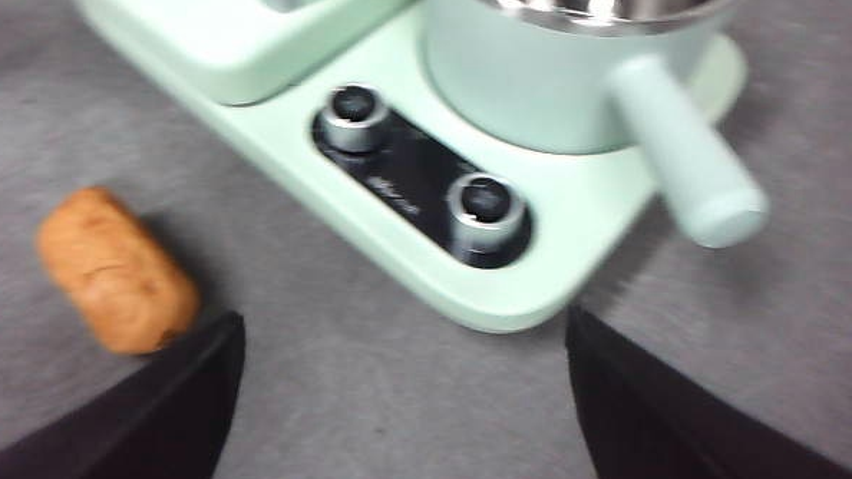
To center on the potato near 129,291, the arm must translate left.
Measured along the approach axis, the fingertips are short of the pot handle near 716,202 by 4.6in.
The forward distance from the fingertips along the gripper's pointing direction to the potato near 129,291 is 6.1in.
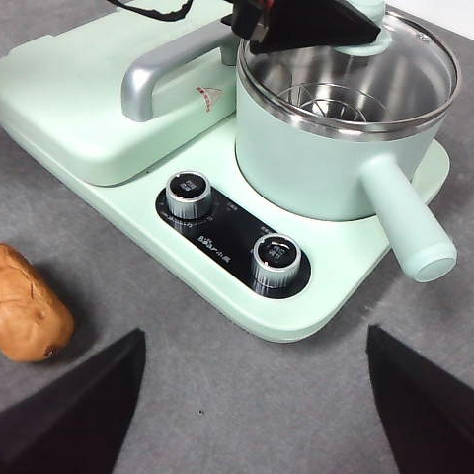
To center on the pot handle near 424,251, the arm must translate right.
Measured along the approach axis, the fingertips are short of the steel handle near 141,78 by 9.7in.
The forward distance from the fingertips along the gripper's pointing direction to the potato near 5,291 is 6.3in.
